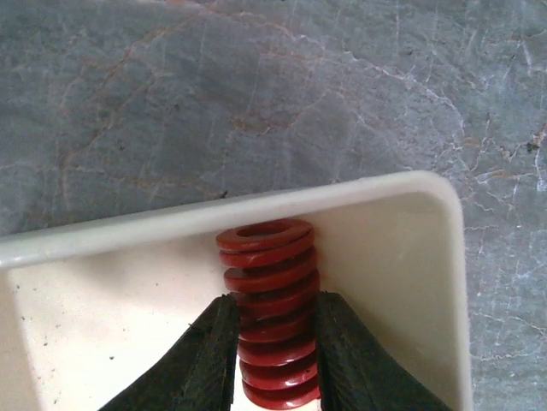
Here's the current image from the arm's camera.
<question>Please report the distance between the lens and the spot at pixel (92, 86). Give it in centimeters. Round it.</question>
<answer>roughly 11 centimeters</answer>
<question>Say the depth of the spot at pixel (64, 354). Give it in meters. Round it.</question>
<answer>roughly 0.11 meters</answer>
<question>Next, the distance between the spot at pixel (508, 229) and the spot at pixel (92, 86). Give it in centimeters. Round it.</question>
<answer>roughly 18 centimeters</answer>
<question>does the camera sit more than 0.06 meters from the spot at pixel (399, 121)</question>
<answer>yep</answer>
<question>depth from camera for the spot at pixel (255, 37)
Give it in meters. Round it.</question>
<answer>roughly 0.12 meters</answer>
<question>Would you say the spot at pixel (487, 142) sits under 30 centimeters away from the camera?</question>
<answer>yep</answer>
